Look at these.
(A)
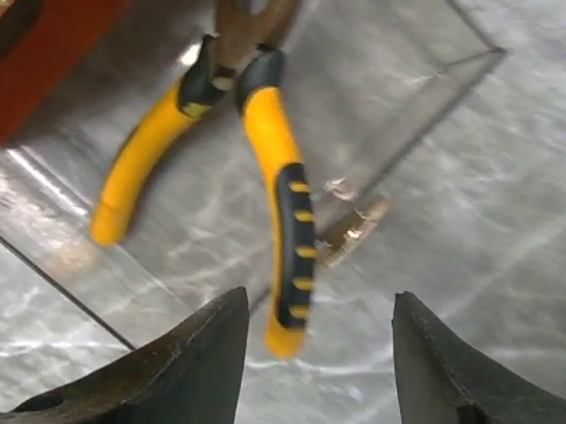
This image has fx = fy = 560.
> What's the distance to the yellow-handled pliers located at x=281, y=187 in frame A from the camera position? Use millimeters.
172 millimetres
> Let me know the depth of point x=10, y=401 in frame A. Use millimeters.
263 millimetres
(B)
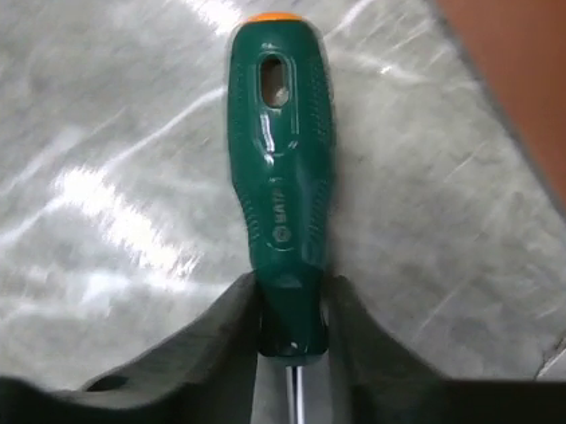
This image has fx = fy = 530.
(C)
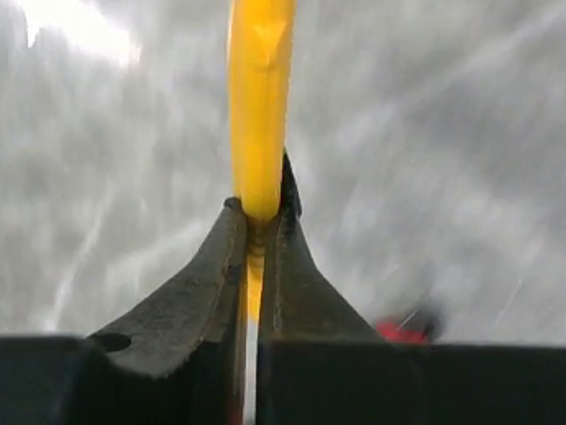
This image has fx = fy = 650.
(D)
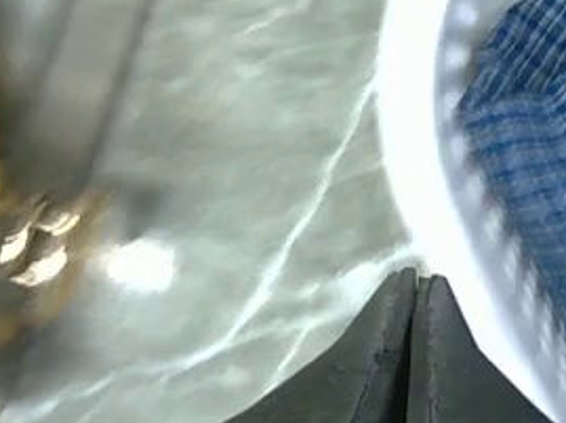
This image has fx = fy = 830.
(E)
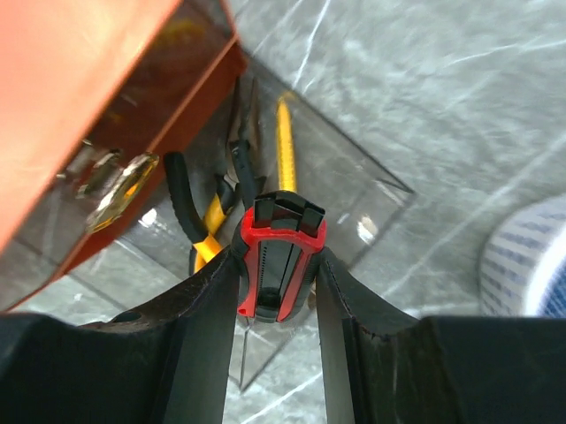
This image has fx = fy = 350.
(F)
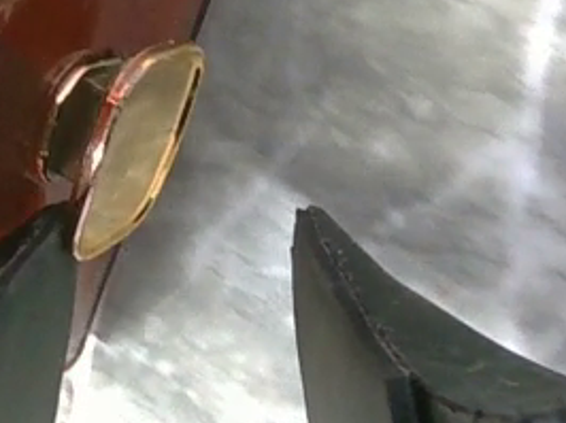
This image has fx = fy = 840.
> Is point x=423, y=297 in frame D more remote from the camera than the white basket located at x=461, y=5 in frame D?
No
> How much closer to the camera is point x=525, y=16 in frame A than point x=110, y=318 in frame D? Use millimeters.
52 millimetres
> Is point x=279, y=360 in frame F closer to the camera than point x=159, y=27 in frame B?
No
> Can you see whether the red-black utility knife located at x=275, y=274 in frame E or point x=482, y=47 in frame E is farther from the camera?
Point x=482, y=47 in frame E
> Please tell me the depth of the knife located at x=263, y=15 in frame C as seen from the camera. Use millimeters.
90 millimetres
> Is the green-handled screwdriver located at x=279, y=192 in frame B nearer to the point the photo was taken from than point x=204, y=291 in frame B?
Yes
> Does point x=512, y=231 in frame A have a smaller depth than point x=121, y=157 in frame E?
No
